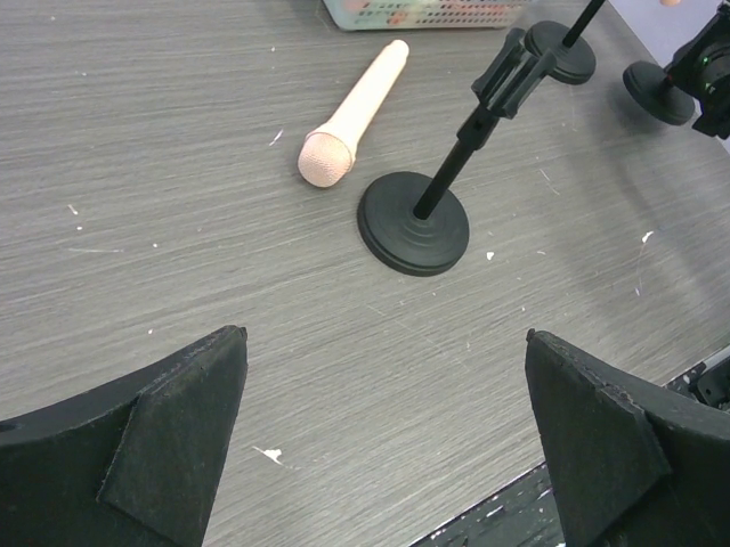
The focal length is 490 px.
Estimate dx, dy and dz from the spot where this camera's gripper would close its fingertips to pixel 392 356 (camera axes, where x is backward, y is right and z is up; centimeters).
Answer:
(-26.7, 1.8, -5.1)

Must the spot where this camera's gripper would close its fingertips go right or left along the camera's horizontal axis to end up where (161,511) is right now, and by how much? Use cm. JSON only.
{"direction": "left", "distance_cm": 4.5}

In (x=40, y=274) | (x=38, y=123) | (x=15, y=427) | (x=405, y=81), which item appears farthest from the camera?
(x=405, y=81)

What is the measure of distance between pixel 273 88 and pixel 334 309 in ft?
0.817

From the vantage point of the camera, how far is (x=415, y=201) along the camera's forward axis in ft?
1.552

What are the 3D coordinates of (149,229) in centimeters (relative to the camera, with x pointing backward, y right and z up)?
(-40.7, -17.3, 3.5)

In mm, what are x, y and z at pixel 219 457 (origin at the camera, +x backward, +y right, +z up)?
(-126, -37, -47)

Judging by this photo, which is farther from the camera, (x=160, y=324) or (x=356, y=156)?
(x=356, y=156)

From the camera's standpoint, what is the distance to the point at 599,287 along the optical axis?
0.518 metres

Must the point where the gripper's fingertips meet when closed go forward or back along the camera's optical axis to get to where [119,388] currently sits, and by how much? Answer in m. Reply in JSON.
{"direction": "back", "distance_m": 0.052}

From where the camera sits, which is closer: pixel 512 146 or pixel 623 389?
pixel 623 389

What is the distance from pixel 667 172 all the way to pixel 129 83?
66.0 centimetres

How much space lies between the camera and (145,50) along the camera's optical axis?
48.8 cm

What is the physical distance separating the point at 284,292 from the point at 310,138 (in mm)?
142

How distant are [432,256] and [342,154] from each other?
12.4 cm

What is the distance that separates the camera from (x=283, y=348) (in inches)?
15.52

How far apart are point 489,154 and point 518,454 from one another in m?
0.330

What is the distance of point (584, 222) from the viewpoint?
0.556m

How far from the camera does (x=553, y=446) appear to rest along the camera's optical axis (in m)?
0.119

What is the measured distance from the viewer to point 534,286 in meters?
0.493

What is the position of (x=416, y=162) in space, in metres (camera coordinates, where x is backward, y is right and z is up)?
(-0.524, 0.056, 0.118)

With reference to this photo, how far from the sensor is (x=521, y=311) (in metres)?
0.474

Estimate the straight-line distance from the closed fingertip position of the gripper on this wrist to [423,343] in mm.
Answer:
287

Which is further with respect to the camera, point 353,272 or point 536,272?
point 536,272

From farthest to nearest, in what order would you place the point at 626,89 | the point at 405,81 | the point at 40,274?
the point at 626,89, the point at 405,81, the point at 40,274

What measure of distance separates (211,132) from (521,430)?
0.388m

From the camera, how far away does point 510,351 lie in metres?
0.451
